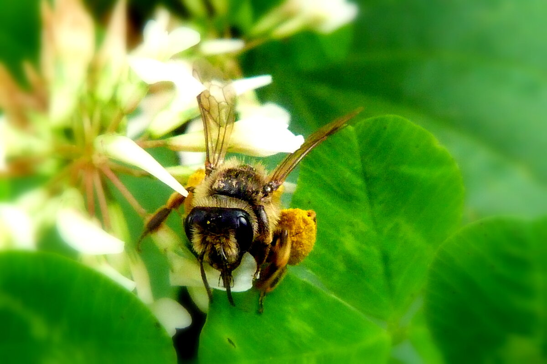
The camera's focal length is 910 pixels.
[request] Looking at the green leaf @ x=379, y=213, how wide is it? Answer in centimetres. Format: JSON
[reply] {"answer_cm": 1.0}
[request] How far does the flower petal @ x=136, y=158 lie from the point of view of this shot? Answer in centimetres. Format: JSON
[reply] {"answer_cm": 5.0}
[request] Estimate the real-world distance between the green leaf @ x=379, y=213 and the flower petal @ x=136, y=158. Answer in centimetres. Format: JSON
[reply] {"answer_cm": 1.4}
